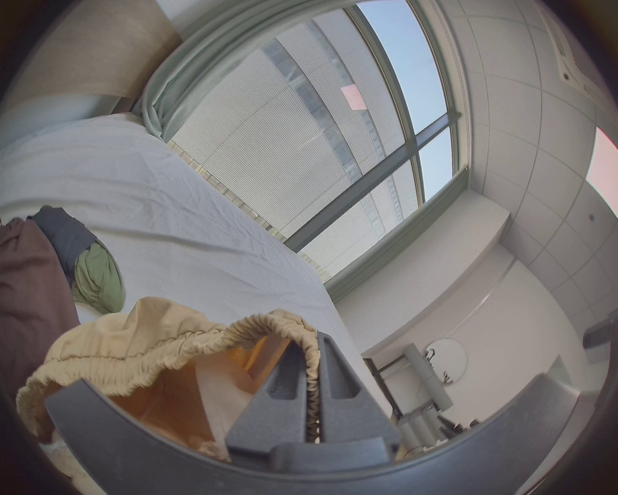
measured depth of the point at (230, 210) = 94 centimetres.
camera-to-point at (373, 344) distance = 172 centimetres.
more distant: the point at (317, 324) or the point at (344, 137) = The point at (344, 137).
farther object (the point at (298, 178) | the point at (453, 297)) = The point at (453, 297).
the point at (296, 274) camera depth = 116 centimetres.
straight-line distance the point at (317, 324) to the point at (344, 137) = 139 centimetres.
